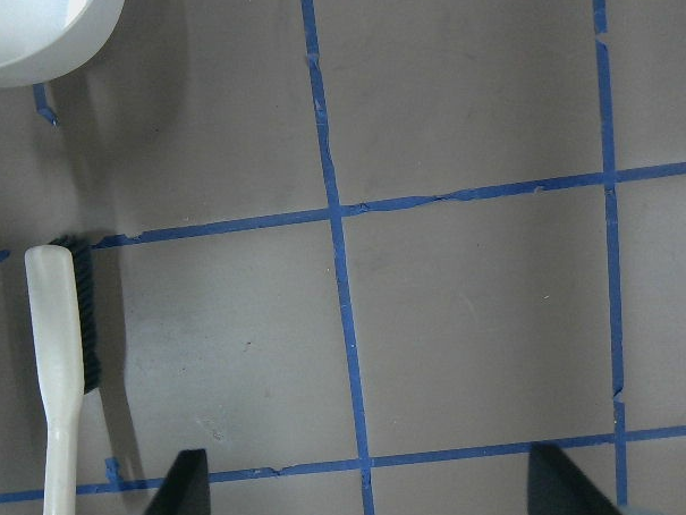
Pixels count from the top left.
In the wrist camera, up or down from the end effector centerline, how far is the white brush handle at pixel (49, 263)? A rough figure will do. up 32 mm
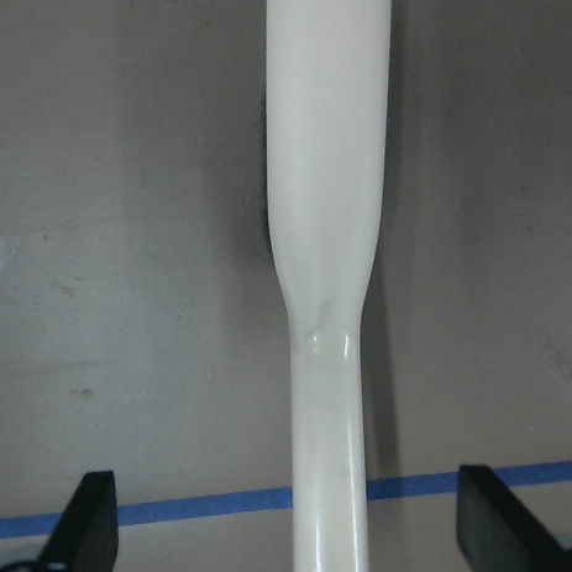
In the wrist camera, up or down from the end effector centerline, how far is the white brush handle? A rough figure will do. up 136 mm
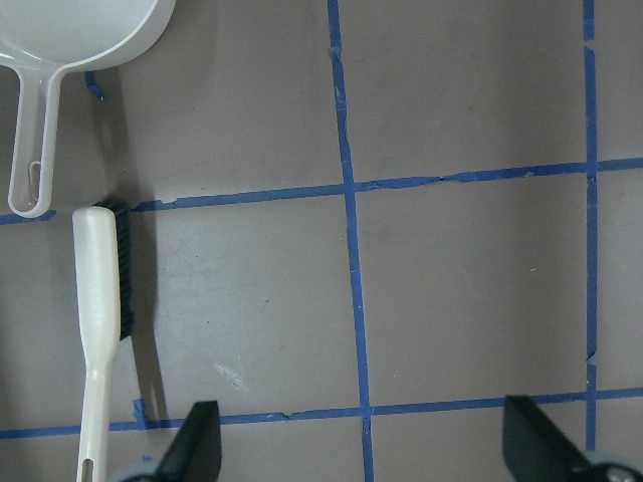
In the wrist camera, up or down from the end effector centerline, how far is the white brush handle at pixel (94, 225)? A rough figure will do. up 42 mm
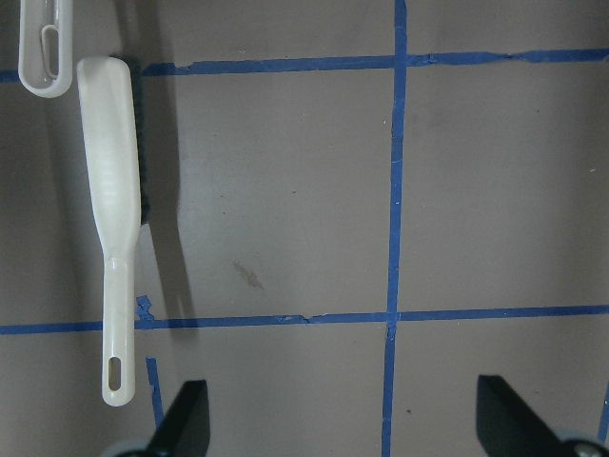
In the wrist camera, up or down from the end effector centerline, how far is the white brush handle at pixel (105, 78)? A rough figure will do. up 149 mm
